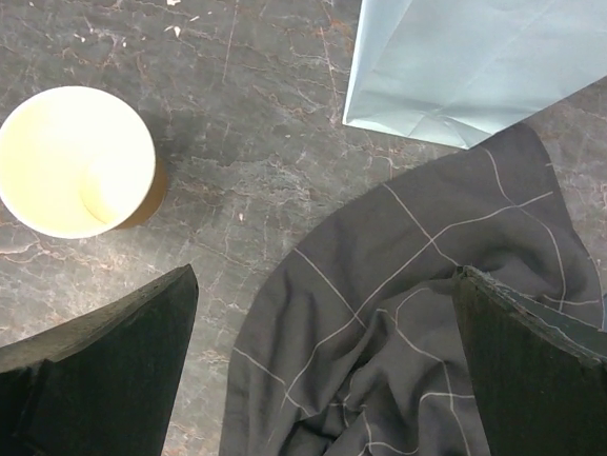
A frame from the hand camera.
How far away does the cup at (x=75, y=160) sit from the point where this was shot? 12.9 inches
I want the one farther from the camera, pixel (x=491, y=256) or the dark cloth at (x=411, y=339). pixel (x=491, y=256)
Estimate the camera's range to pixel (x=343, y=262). 13.9 inches
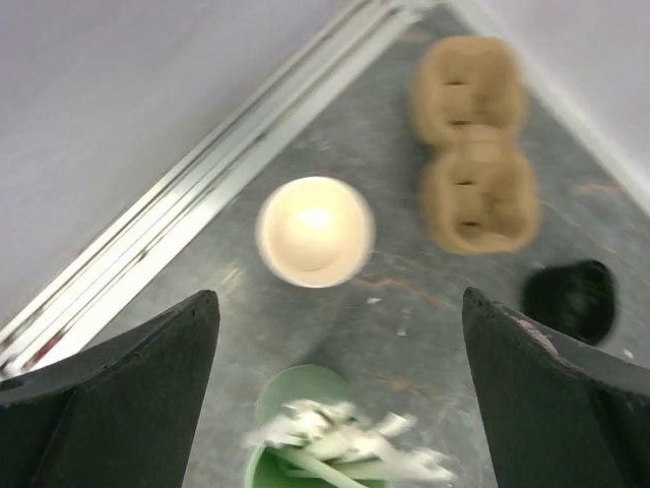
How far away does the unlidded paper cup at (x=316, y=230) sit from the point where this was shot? 14.2 inches
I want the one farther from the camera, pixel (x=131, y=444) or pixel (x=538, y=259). pixel (x=538, y=259)
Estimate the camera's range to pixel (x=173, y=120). 16.3 inches
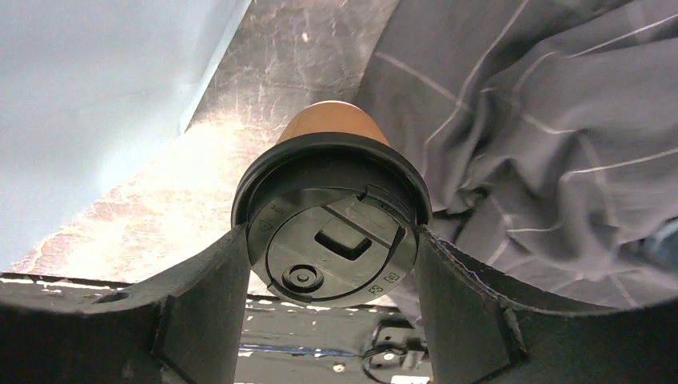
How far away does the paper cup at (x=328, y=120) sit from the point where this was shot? 5.9 inches
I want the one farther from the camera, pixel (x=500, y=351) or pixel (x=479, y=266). pixel (x=479, y=266)
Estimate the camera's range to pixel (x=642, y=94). 7.1 inches
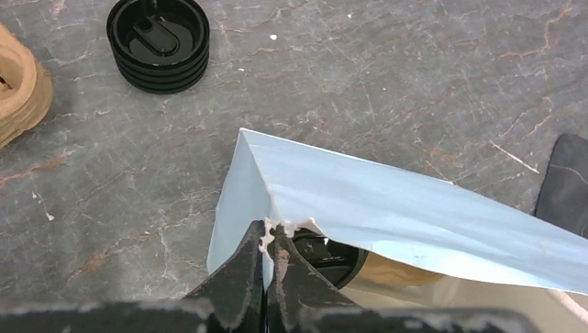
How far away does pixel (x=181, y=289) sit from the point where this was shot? 13.8 inches
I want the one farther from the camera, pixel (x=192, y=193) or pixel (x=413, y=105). pixel (x=413, y=105)
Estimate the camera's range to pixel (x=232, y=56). 16.7 inches
